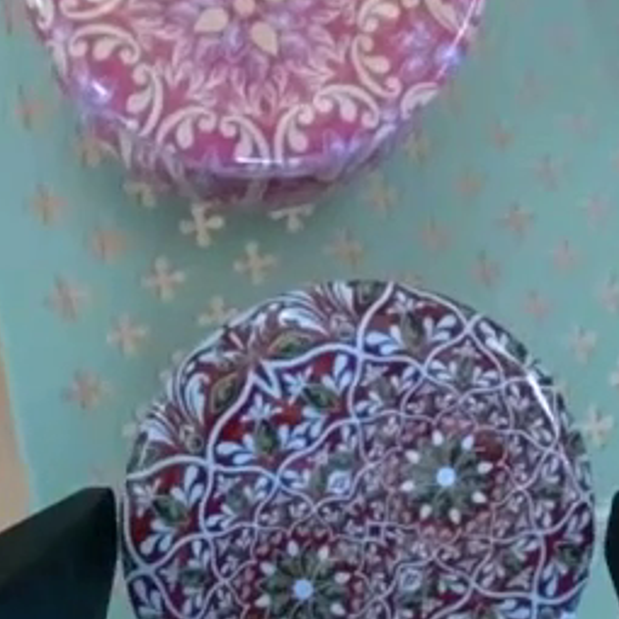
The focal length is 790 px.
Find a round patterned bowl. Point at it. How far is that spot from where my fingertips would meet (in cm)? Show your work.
Where the fingertips would meet: at (374, 524), depth ≈ 10.9 cm
Round patterned bowl: at (358, 503), depth ≈ 9.7 cm
Ahead = object depth - fingertip depth = 9.7 - 10.9 = -1.2 cm
Right of the fingertips ≈ -0.3 cm
Down from the fingertips ≈ -0.5 cm
Total distance = sqrt(ahead^2 + right^2 + down^2) = sqrt((-1.2)^2 + (-0.3)^2 + (-0.5)^2) = 1.3 cm
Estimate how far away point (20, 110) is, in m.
0.13
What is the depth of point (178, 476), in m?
0.10
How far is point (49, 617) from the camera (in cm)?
8.4
